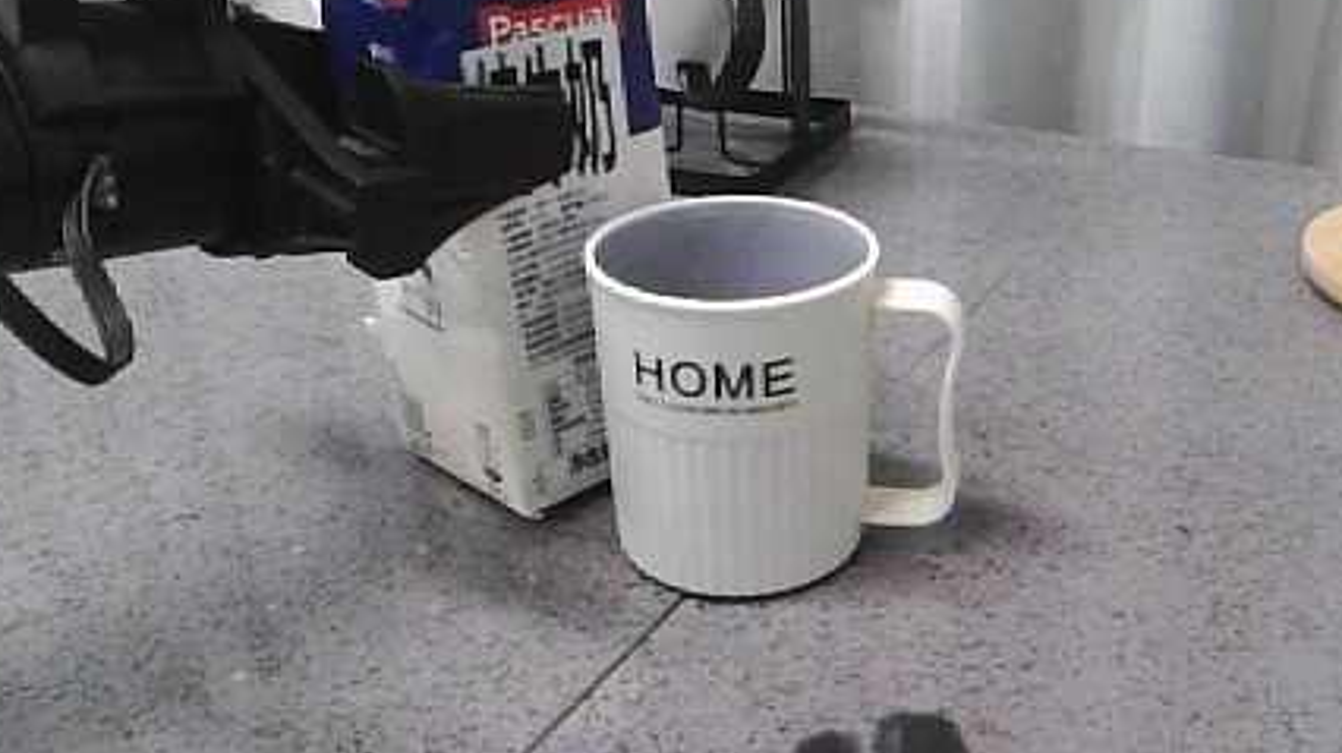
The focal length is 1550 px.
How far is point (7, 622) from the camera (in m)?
0.446
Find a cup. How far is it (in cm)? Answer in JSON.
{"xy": [716, 351], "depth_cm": 40.7}
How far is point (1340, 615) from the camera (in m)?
0.446
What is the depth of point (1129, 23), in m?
0.821
